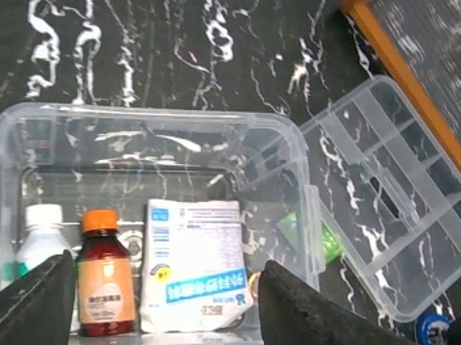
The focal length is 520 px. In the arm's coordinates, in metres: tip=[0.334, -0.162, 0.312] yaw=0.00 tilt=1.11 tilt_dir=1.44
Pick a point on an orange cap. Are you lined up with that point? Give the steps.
Orange cap: at (96, 221)
Spot straight below the gripper: (87, 301)
Gap right in the picture ≈ 0.005 m
Gap up in the picture ≈ 0.063 m
Picture right, in the arm's axes = (cos(yaw), sin(yaw)) = (cos(0.00), sin(0.00)) = (1.000, 0.000)
Picture up, in the arm's axes = (-sin(yaw), cos(yaw)) = (0.000, 1.000)
Move = gap right · picture right + gap up · picture up = 0.005 · (1.000, 0.000) + 0.063 · (0.000, 1.000) = (0.005, 0.063) m
Goal = tip + move = (0.334, -0.162) + (0.005, 0.063) = (0.339, -0.099) m
Distance to move = √(0.005² + 0.063²) = 0.063 m
Lined up (within 0.02 m)? 0.063 ≥ 0.02, so no
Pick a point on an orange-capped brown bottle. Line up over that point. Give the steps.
Orange-capped brown bottle: at (105, 274)
Spot straight below the gripper: (87, 301)
Gap right in the picture ≈ 0.012 m
Gap up in the picture ≈ 0.020 m
Picture right, in the arm's axes = (cos(yaw), sin(yaw)) = (cos(0.00), sin(0.00)) = (1.000, 0.000)
Picture up, in the arm's axes = (-sin(yaw), cos(yaw)) = (0.000, 1.000)
Move = gap right · picture right + gap up · picture up = 0.012 · (1.000, 0.000) + 0.020 · (0.000, 1.000) = (0.012, 0.020) m
Goal = tip + move = (0.334, -0.162) + (0.012, 0.020) = (0.346, -0.142) m
Distance to move = √(0.012² + 0.020²) = 0.023 m
Lined up before moving (within 0.02 m)? 0.023 ≥ 0.02, so no
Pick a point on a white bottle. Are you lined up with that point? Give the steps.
White bottle: at (46, 242)
Spot straight below the gripper: (87, 301)
Gap right in the picture ≈ -0.033 m
Gap up in the picture ≈ 0.044 m
Picture right, in the arm's axes = (cos(yaw), sin(yaw)) = (cos(0.00), sin(0.00)) = (1.000, 0.000)
Picture up, in the arm's axes = (-sin(yaw), cos(yaw)) = (0.000, 1.000)
Move = gap right · picture right + gap up · picture up = -0.033 · (1.000, 0.000) + 0.044 · (0.000, 1.000) = (-0.033, 0.044) m
Goal = tip + move = (0.334, -0.162) + (-0.033, 0.044) = (0.301, -0.118) m
Distance to move = √((-0.033)² + 0.044²) = 0.055 m
Lined up (within 0.02 m)? 0.055 ≥ 0.02, so no
